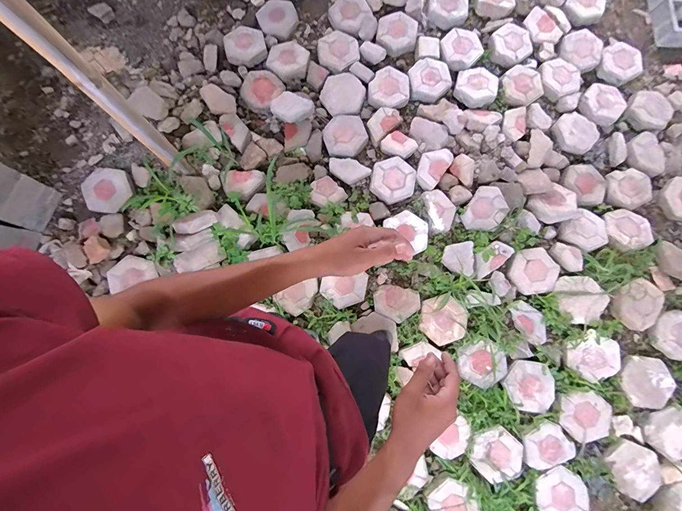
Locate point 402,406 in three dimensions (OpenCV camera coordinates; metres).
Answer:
(0.081, 0.199, 0.434)

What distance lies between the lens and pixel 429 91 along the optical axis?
1.635m

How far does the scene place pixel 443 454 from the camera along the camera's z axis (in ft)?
4.332

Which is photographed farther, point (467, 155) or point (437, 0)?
point (437, 0)

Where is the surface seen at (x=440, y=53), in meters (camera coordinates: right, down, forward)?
(0.496, -1.013, 1.650)

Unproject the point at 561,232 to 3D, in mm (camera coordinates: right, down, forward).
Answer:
(988, -102, 1478)

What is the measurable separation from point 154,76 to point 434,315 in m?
1.753

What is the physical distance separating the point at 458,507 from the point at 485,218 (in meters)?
1.180

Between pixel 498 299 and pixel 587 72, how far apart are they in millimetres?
1298

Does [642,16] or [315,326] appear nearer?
[315,326]

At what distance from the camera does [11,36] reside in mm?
1668

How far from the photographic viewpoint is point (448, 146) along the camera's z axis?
156.5cm

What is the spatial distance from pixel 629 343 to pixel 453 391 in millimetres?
1417

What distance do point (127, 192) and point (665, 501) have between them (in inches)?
99.48

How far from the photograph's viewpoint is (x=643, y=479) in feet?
4.196

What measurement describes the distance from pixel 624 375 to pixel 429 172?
1.167m

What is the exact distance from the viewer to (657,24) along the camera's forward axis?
1669 millimetres

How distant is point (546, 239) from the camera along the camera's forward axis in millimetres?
1490

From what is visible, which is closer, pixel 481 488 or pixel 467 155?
pixel 481 488

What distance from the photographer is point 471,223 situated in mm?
1474

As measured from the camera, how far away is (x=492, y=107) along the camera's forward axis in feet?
5.259
